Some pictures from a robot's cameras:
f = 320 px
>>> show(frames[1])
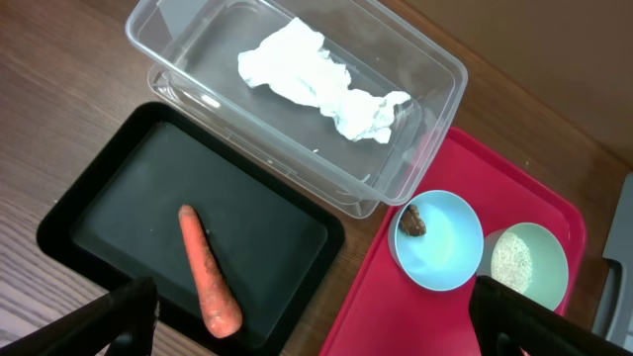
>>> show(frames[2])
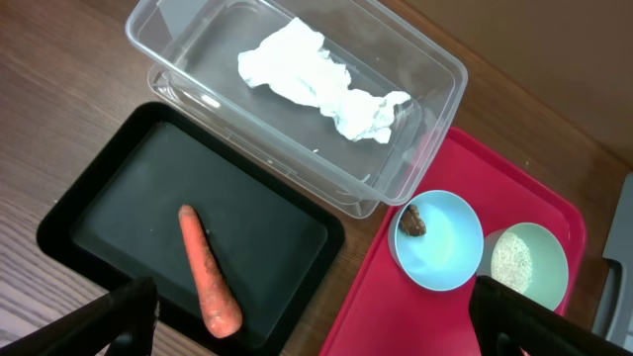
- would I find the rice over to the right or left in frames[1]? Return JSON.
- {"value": "right"}
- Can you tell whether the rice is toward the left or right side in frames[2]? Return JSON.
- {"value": "right"}
